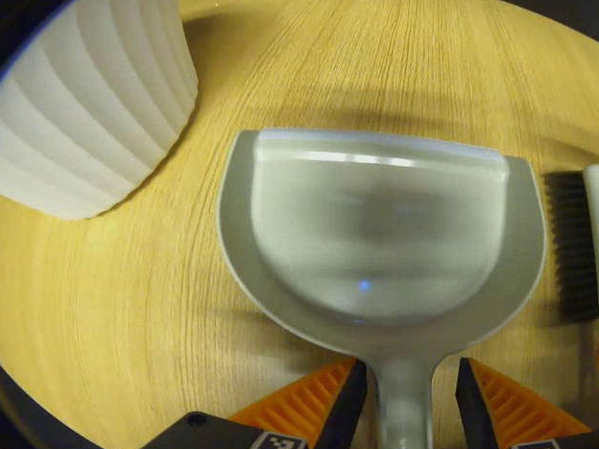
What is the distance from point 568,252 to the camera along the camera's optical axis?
0.495 ft

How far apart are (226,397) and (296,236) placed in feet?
0.410

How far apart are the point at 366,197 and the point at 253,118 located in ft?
0.383

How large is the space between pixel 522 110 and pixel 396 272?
20.3 centimetres

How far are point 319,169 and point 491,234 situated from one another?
0.117 m

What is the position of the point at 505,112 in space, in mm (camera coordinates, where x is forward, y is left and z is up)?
(200, -162, 114)

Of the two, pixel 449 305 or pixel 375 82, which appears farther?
pixel 375 82

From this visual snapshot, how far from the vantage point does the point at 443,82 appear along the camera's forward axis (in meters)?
0.216

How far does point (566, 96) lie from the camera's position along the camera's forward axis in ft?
0.658

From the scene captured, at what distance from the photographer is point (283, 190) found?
189 millimetres

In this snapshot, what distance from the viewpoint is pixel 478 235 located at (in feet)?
0.527

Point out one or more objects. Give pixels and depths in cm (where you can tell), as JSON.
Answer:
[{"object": "white ribbed garbage bin", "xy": [86, 106]}, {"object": "wooden desktop", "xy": [115, 327]}, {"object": "grey dustpan", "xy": [384, 227], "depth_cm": 17.3}, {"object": "small broom", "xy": [594, 246]}]

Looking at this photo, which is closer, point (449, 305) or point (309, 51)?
point (449, 305)

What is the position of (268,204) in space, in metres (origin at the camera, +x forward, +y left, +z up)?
(0.189, 0.020, 0.014)

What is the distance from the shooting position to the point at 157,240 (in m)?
0.204

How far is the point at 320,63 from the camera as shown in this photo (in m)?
0.236

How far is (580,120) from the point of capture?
18.9 cm

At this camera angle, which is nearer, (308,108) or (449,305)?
(449,305)
